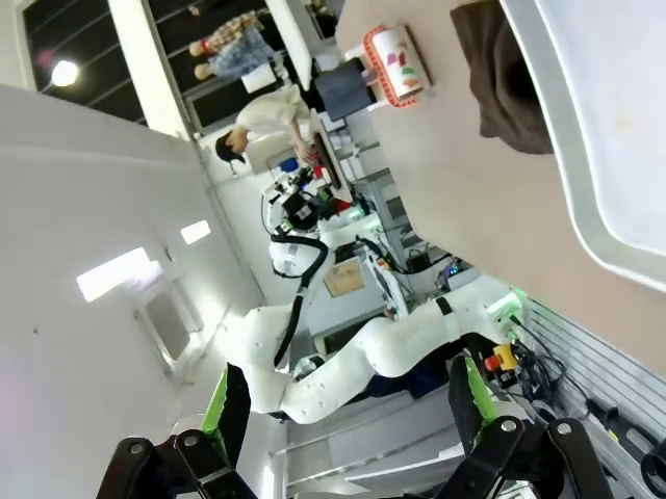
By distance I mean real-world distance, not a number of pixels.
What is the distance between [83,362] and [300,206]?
1.821 metres

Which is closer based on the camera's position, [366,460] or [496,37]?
[496,37]

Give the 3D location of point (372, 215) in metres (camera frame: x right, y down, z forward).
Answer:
(0.261, -0.278, 2.514)

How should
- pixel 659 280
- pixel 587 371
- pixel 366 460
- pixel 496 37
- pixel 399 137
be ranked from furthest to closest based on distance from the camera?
pixel 366 460, pixel 399 137, pixel 587 371, pixel 496 37, pixel 659 280

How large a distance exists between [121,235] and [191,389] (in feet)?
4.604

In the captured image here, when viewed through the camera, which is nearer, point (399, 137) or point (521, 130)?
point (521, 130)

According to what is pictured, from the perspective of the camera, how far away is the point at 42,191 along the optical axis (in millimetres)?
1947

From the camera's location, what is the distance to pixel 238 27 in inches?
142.92

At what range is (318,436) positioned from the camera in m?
4.202

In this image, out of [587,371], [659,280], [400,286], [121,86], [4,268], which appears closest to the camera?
[659,280]

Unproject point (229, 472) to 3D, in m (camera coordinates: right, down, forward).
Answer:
(-0.027, 0.057, 0.087)

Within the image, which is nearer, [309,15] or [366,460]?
[309,15]

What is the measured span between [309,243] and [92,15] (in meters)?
6.298

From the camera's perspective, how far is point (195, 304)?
146.14 inches

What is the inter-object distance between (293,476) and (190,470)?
4.397 meters

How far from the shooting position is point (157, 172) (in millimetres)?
4048

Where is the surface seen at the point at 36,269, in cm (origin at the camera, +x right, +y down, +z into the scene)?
(-170.3, 7.1, 171.8)

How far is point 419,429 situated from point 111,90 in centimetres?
613.3

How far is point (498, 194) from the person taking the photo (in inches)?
18.95

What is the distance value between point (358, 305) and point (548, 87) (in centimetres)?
507.0

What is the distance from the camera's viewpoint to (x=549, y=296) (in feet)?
1.442

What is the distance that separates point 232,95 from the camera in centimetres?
515.1

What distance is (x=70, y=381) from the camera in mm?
1657
